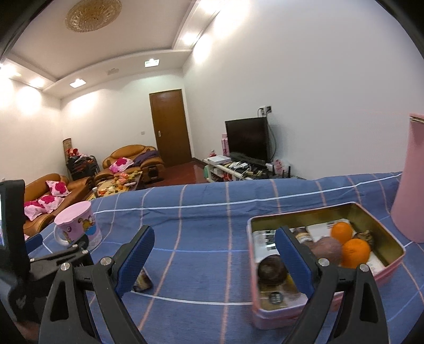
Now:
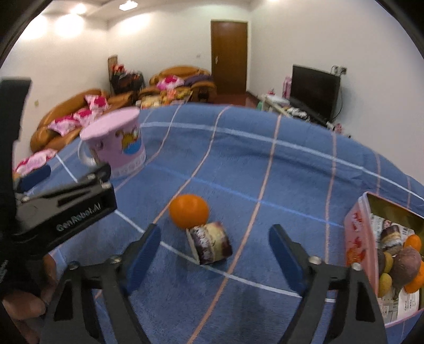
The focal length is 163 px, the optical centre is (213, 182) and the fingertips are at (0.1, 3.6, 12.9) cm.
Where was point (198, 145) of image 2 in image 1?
[133, 222]
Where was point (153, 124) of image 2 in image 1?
[103, 212]
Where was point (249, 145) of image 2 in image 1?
[164, 215]
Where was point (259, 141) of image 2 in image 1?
[170, 210]
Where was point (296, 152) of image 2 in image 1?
[197, 210]
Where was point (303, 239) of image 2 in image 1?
[208, 267]
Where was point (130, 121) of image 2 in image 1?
[86, 211]
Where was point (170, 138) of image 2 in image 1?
[116, 221]
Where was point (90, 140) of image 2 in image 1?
[62, 225]
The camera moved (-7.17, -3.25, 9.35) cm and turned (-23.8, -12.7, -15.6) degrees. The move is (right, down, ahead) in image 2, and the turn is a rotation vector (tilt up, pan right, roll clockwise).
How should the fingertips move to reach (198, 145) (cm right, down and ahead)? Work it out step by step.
Same point in image 1: (133, 222)
Lens distortion: too large to triangulate
Depth ~ 24.7 cm
Right of the camera = (x - centre x) * depth / focal length = (198 - 213) * 24.7 / 163 = -2.3 cm
Down from the camera = (y - centre y) * depth / focal length = (145 - 182) * 24.7 / 163 = -5.6 cm
Offset = (right, down, depth) - fingertips = (-2.3, -5.6, 24.7) - (0.1, 3.6, 12.9) = (-2.4, -9.2, 11.8) cm
Is that point where the fingertips would close? no
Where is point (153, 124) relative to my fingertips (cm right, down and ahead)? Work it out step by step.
Same point in image 1: (103, 212)
Lens distortion: too large to triangulate
Depth ~ 29.4 cm
Right of the camera ~ -12.0 cm
Down from the camera ~ -11.4 cm
Offset = (right, down, depth) - fingertips = (-12.0, -11.4, 29.4) - (0.1, 3.6, 12.9) = (-12.1, -15.0, 16.5) cm
Is that point where the fingertips would close? no
